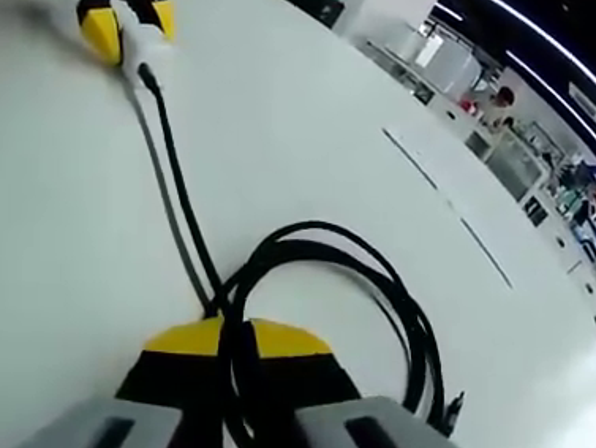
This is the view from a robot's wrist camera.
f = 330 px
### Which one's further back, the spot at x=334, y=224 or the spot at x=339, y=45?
The spot at x=339, y=45.

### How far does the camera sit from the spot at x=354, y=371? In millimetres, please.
160 millimetres.

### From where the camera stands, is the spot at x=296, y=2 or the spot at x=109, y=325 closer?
The spot at x=109, y=325.

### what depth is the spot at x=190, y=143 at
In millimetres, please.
207 millimetres.

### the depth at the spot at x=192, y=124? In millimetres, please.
222 millimetres.

